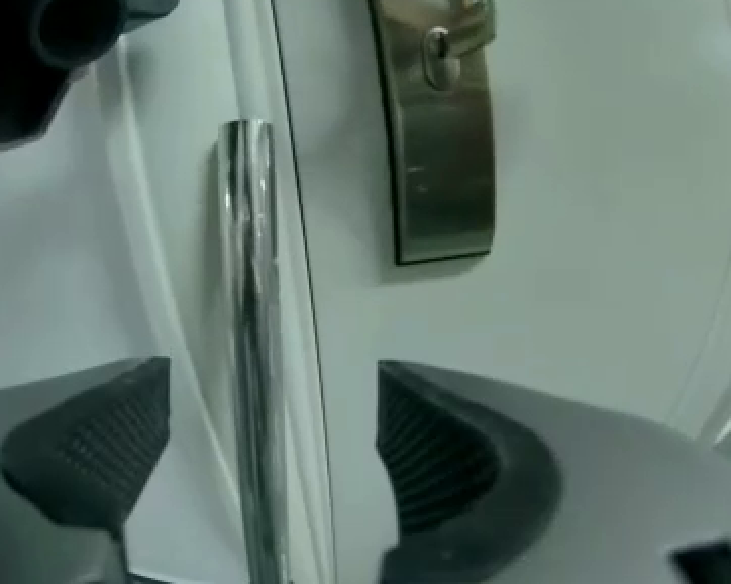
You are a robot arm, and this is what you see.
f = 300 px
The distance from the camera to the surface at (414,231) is 19.9 centimeters.
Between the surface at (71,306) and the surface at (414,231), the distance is 28.4 centimeters.
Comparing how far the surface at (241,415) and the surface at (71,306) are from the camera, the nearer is the surface at (241,415).
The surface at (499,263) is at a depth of 23.3 centimeters.
